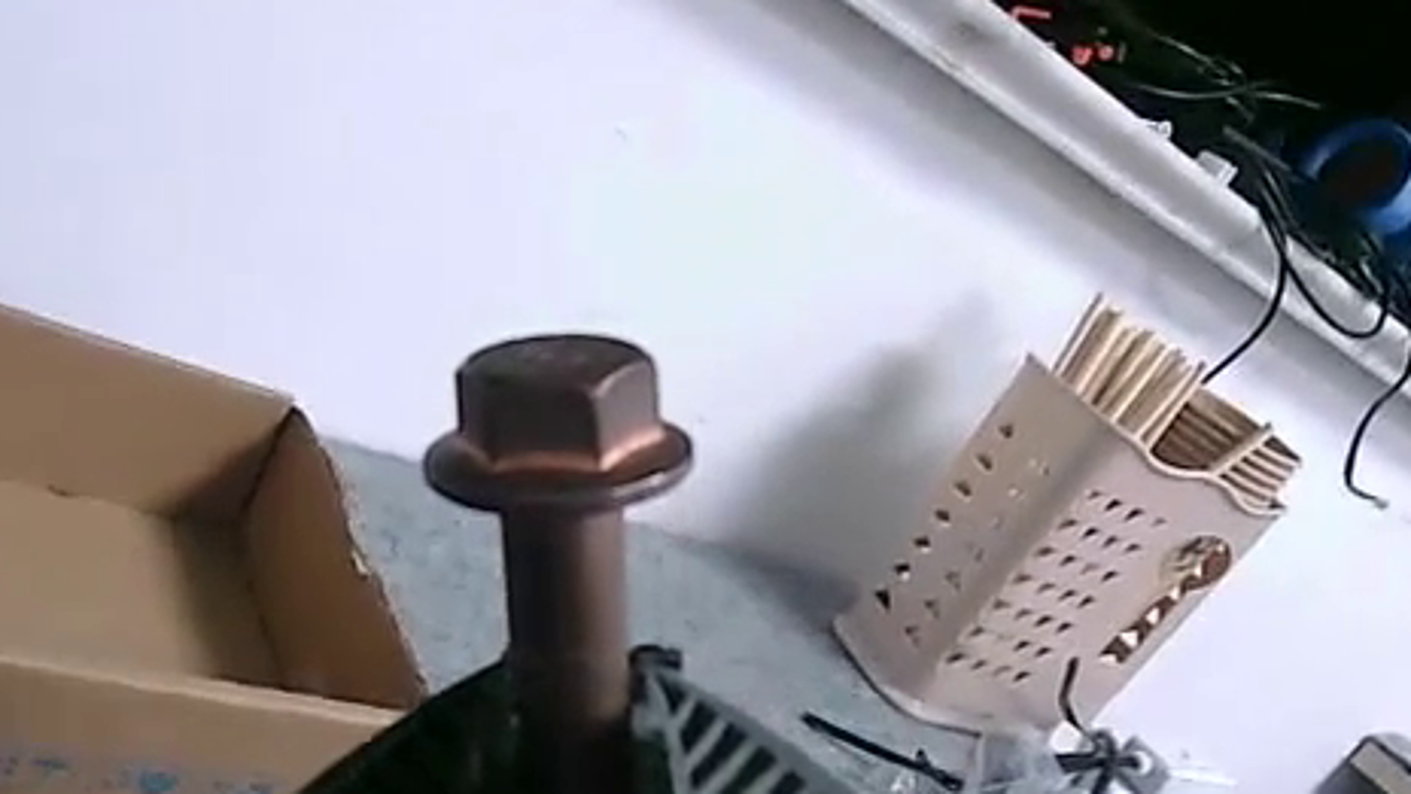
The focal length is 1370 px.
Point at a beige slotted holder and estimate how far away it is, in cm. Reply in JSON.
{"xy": [1056, 552], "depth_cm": 61.2}
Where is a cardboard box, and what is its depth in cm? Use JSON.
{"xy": [10, 588], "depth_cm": 35.0}
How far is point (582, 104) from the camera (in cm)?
50.8
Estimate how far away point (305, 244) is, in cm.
48.7
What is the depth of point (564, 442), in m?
0.114
